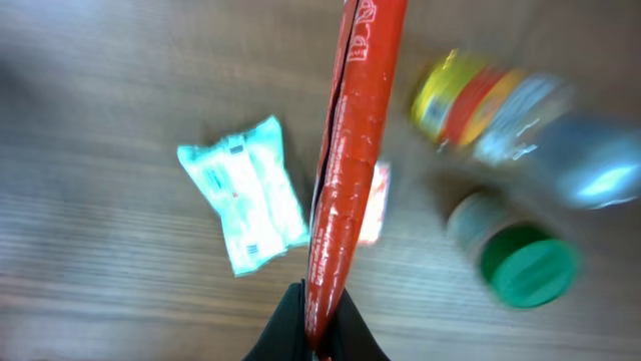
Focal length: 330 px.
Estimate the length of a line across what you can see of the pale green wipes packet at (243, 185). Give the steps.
Actual size ≈ 11.5 cm
Opposite edges: (227, 136), (268, 259)
Size in the image = √((268 − 227)² + (259 − 136)²) = 130 px
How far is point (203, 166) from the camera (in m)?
0.25
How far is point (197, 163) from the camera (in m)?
0.25
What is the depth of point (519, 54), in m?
0.26
